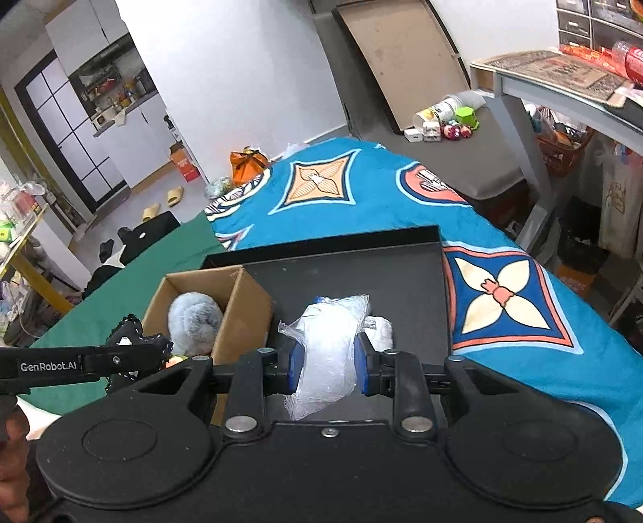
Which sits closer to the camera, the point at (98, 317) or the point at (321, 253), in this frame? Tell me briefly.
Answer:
The point at (321, 253) is in front.
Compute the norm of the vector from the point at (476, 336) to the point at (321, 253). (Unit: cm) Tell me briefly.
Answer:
26.5 cm or so.
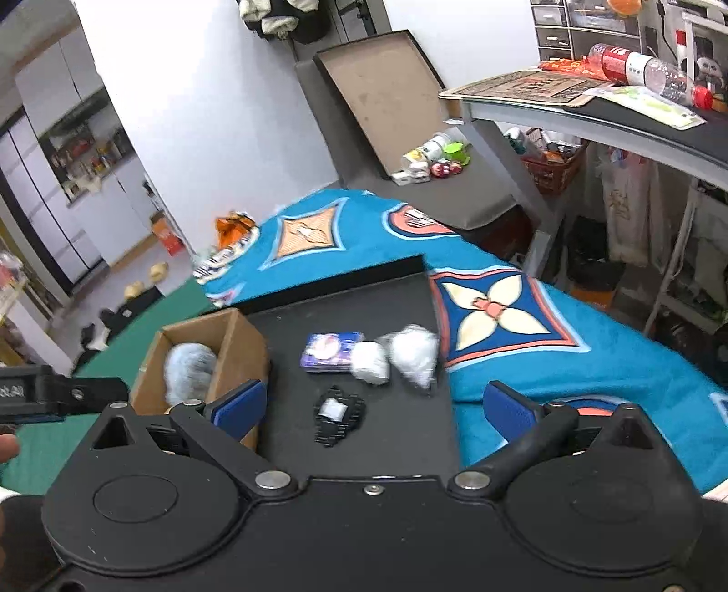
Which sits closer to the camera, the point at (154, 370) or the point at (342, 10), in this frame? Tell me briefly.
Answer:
The point at (154, 370) is in front.
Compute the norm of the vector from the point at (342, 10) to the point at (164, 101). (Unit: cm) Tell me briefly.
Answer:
89.6 cm or so.
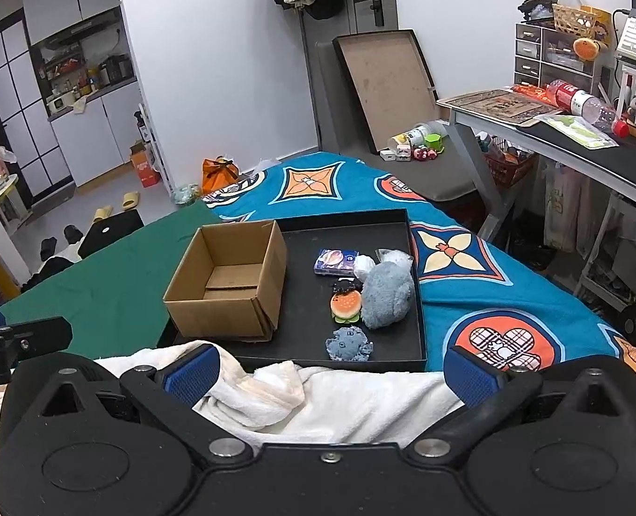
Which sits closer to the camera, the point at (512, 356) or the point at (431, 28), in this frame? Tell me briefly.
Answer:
The point at (512, 356) is in front.
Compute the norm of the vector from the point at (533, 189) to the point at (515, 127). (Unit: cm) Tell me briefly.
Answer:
52.8 cm or so.
